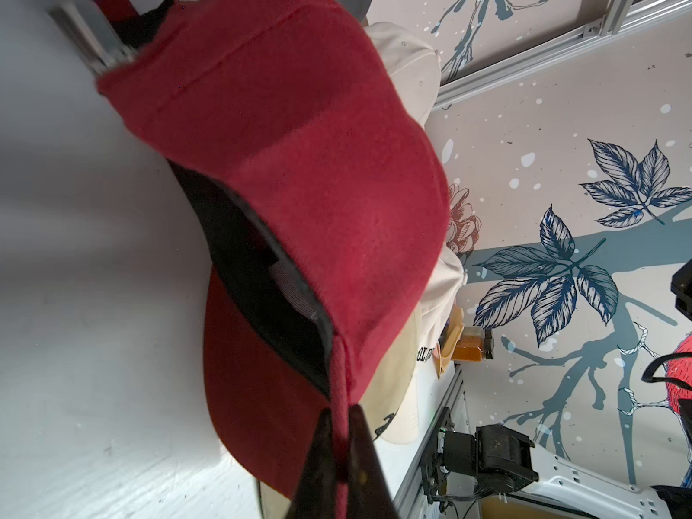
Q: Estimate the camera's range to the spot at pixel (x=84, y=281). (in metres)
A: 0.137 metres
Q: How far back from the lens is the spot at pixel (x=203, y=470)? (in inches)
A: 7.0 inches
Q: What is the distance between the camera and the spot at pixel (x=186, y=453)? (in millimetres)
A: 171 millimetres
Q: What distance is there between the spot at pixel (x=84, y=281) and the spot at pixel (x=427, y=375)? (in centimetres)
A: 57.2 centimetres
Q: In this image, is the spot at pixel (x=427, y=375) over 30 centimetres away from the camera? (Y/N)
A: Y
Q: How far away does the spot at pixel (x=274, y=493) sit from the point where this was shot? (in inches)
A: 8.2 inches
